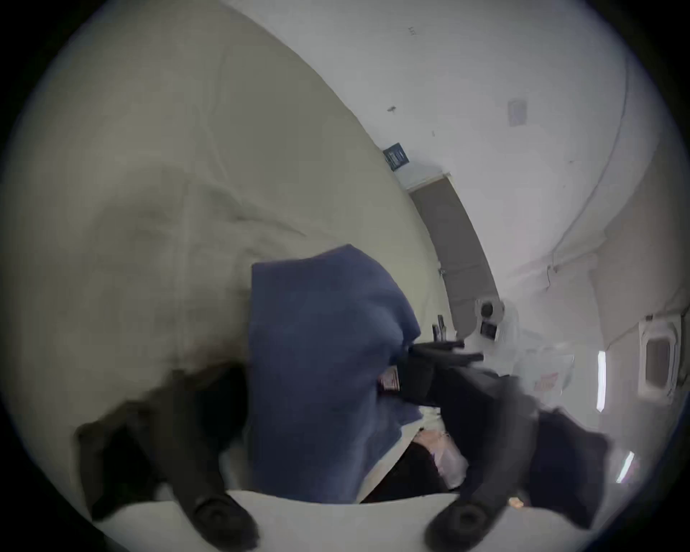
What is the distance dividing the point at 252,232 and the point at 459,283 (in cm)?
104.6

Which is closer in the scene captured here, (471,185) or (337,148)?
(337,148)

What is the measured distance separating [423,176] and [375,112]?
60.9 cm

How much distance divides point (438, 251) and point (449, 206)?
0.31m

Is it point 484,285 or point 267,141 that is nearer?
point 267,141

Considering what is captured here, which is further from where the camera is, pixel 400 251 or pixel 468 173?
pixel 468 173

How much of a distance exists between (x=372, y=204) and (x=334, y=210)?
0.19 metres

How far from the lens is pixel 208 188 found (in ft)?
0.34

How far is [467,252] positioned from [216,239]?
1.13 metres

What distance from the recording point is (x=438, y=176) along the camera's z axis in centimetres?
118.5

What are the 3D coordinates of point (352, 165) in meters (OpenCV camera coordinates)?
(0.014, -0.227, 0.377)

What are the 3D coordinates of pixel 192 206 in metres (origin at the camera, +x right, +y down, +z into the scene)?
(-0.088, -0.040, 0.091)

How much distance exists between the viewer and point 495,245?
159.2 centimetres

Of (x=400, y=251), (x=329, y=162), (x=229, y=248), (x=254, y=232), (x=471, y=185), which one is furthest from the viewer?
(x=471, y=185)

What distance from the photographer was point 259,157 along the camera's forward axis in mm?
150

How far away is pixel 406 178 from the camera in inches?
49.34

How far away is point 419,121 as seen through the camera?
0.84 meters

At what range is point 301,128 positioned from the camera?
23.5 cm

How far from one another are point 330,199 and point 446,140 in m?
1.19

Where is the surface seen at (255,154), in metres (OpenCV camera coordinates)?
(-0.078, -0.106, 0.146)

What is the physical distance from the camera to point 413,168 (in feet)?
3.84

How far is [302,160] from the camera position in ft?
0.70

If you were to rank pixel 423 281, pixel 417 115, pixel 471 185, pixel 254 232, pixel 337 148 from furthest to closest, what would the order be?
pixel 471 185 > pixel 417 115 > pixel 423 281 > pixel 337 148 > pixel 254 232
